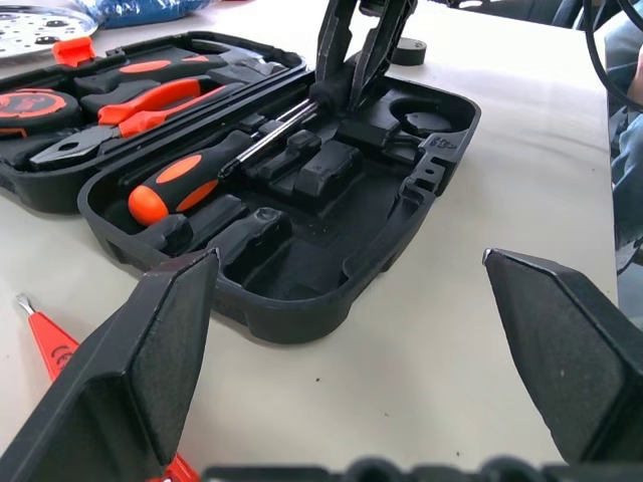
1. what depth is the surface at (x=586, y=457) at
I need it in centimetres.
6.7 centimetres
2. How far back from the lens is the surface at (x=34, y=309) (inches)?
6.5 inches
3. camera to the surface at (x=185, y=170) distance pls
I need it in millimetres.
204 millimetres
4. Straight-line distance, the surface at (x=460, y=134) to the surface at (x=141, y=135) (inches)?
7.6 inches
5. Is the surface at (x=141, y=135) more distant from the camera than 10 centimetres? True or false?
true
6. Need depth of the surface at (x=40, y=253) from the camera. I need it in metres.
0.193 metres
